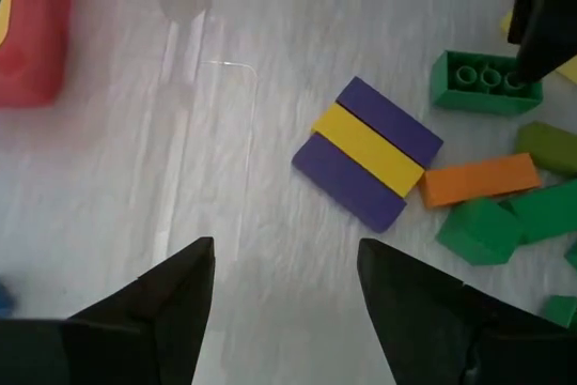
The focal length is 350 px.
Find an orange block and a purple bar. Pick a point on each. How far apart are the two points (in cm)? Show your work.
Orange block: pixel (502, 175), depth ≈ 22.5 cm
Purple bar: pixel (329, 167), depth ≈ 22.8 cm
Offset in the image plane ≈ 11.4 cm
Depth offset = 22.8 - 22.5 = 0.3 cm
Total distance = √(offset in the image plane² + depth offset²) = √(11.4² + 0.3²) = 11.4 cm
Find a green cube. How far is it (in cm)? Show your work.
Pixel: (476, 86)
Opposite edges: (484, 111), (490, 56)
Size in the image = √((490 - 484)² + (111 - 56)²) = 55 px
Actual size ≈ 3.7 cm
Depth = focal length × actual size / size in the image = 350 × 3.7 / 55 = 23.5 cm
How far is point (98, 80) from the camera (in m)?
0.259
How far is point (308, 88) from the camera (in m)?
0.257
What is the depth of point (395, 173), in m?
0.226
